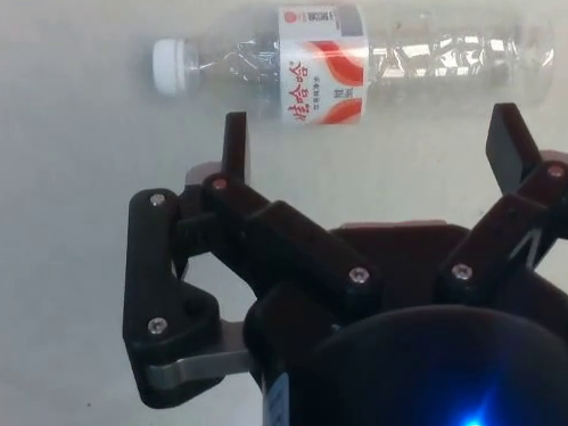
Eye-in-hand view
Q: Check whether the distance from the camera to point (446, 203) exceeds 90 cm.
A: no
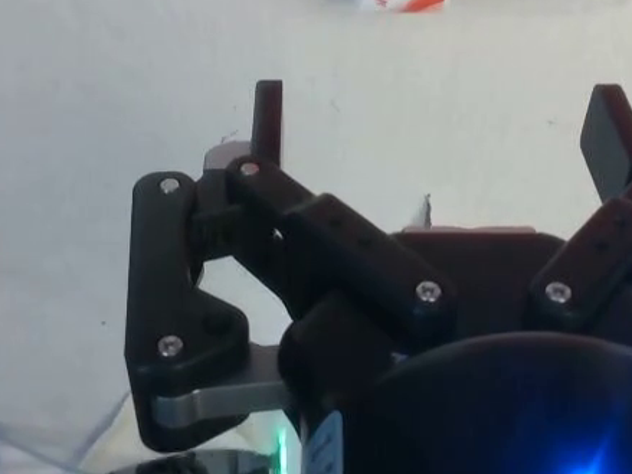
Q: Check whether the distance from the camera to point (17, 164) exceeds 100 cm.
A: no
